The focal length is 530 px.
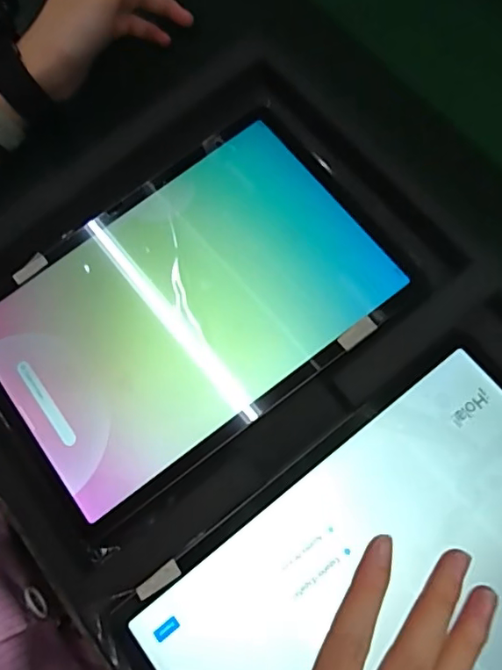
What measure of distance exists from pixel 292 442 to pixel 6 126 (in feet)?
0.89

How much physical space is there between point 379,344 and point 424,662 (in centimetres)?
15.6

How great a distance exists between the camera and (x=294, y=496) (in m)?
0.29

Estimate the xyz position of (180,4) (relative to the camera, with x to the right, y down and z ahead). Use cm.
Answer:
(-5.4, -24.1, 38.4)

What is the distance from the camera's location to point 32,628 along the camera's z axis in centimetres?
28.2

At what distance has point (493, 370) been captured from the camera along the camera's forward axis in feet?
1.05

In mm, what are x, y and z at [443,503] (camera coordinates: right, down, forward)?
(100, 89, 292)

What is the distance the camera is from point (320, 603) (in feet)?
0.89

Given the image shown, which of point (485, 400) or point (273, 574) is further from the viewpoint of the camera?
point (485, 400)

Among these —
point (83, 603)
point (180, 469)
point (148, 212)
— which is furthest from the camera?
point (148, 212)

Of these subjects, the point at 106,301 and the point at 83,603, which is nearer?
the point at 83,603

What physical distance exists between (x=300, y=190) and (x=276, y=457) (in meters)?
0.17

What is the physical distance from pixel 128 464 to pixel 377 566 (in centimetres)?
15.0

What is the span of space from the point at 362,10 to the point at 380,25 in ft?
0.06

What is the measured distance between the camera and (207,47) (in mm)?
373

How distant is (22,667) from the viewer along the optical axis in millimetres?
263

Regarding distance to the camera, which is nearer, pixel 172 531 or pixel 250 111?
pixel 172 531

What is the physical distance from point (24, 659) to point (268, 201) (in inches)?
11.65

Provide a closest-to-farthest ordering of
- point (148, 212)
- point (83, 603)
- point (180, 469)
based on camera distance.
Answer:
point (83, 603) < point (180, 469) < point (148, 212)

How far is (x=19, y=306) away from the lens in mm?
325

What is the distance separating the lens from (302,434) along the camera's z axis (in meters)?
0.30

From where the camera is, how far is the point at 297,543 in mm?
281

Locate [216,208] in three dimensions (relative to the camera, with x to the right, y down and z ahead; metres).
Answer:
(-0.025, -0.082, 0.344)
